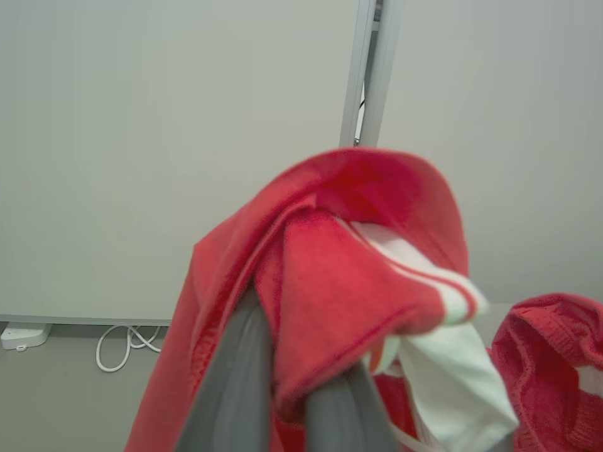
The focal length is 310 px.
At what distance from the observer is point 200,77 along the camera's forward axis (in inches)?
21.44

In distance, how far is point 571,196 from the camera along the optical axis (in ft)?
2.406

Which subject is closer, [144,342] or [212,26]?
[212,26]

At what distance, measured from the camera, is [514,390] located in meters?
0.231

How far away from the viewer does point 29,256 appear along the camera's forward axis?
63.2cm

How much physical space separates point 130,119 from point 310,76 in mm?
345

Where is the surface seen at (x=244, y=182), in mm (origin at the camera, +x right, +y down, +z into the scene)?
(-118, -90, 628)

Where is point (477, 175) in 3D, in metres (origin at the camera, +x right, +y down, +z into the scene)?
(0.387, -0.112, 0.683)

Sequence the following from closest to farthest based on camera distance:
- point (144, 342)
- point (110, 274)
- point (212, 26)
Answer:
point (212, 26) → point (110, 274) → point (144, 342)

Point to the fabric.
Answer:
[342, 275]

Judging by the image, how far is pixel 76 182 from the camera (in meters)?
0.586

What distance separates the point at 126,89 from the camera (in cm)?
53.6

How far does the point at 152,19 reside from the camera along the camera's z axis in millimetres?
500

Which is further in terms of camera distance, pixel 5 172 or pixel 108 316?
pixel 108 316

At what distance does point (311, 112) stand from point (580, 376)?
53.2 centimetres

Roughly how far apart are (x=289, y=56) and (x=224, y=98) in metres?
0.141

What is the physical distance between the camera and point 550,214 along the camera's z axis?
746 millimetres

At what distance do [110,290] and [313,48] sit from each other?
2.205ft
